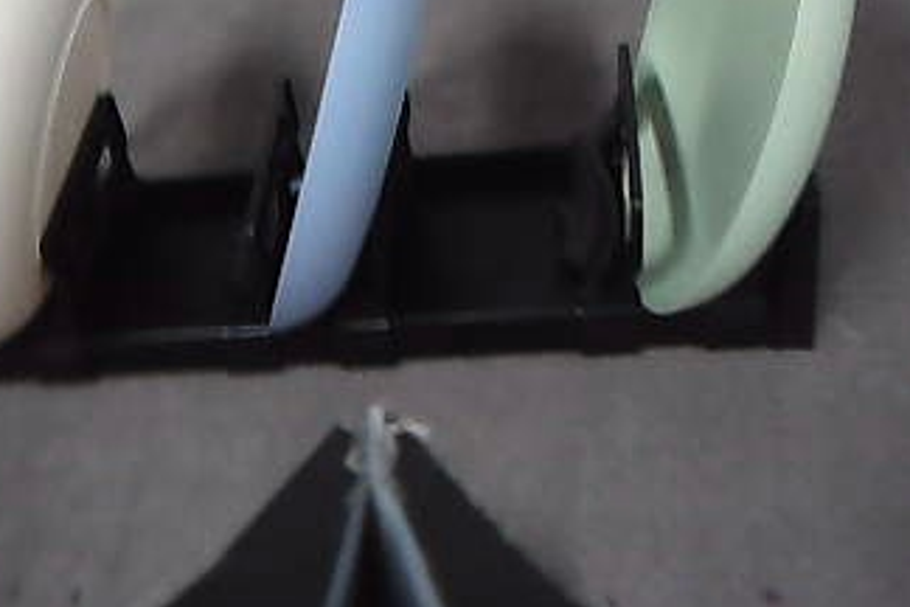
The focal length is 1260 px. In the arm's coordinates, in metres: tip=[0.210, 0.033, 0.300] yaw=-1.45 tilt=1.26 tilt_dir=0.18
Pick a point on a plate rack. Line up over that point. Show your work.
Plate rack: pixel (195, 316)
Going straight down, the gripper lands: below the image
Error right in the image ≈ -0.128 m
Error up in the image ≈ 0.317 m
Image right, in the arm's axes = (cos(yaw), sin(yaw)) = (cos(-1.45), sin(-1.45)) = (0.121, -0.993)
Image up, in the arm's axes = (-sin(yaw), cos(yaw)) = (0.993, 0.121)
Move = error right · image right + error up · image up = -0.128 · (0.121, -0.993) + 0.317 · (0.993, 0.121) = (0.299, 0.165) m
Target = tip + move = (0.210, 0.033) + (0.299, 0.165) = (0.509, 0.198) m
Distance to move = √(0.299² + 0.165²) = 0.342 m
Lined up to begin with (within 0.02 m)? 0.342 ≥ 0.02, so no
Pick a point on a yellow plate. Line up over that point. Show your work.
Yellow plate: pixel (18, 144)
Going straight down, the gripper lands: below the image
Error right in the image ≈ -0.157 m
Error up in the image ≈ 0.281 m
Image right, in the arm's axes = (cos(yaw), sin(yaw)) = (cos(-1.45), sin(-1.45)) = (0.121, -0.993)
Image up, in the arm's axes = (-sin(yaw), cos(yaw)) = (0.993, 0.121)
Move = error right · image right + error up · image up = -0.157 · (0.121, -0.993) + 0.281 · (0.993, 0.121) = (0.260, 0.190) m
Target = tip + move = (0.210, 0.033) + (0.260, 0.190) = (0.470, 0.223) m
Distance to move = √(0.260² + 0.190²) = 0.322 m
Lined up to begin with (within 0.02 m)? 0.322 ≥ 0.02, so no
